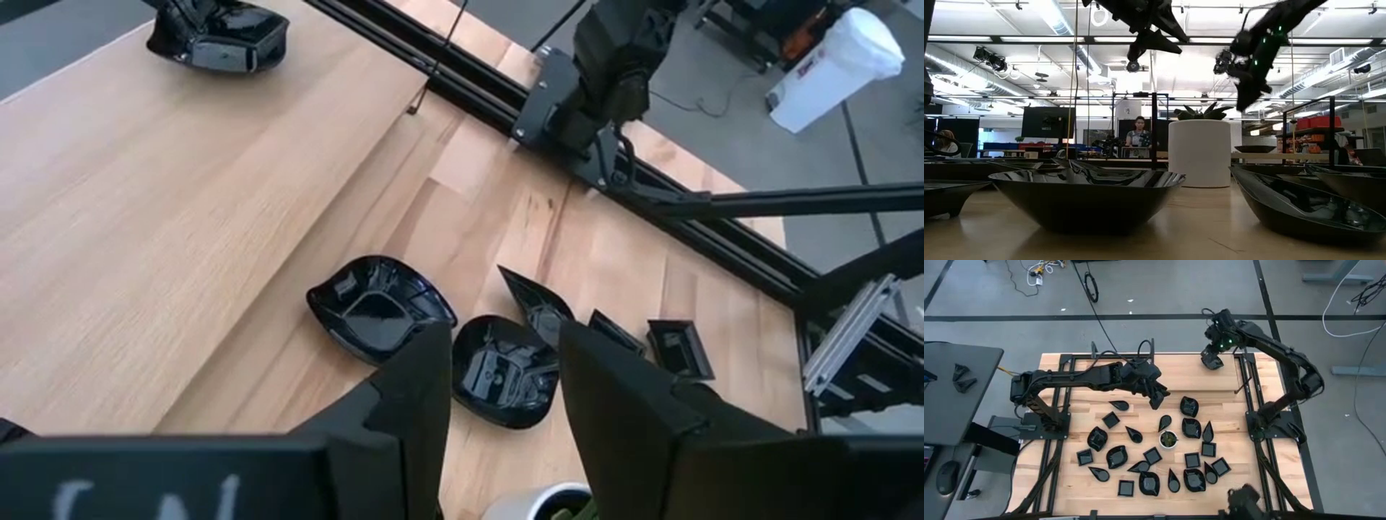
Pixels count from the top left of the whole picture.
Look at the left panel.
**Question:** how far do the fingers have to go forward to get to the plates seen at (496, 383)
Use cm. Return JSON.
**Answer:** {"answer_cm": 19.8}

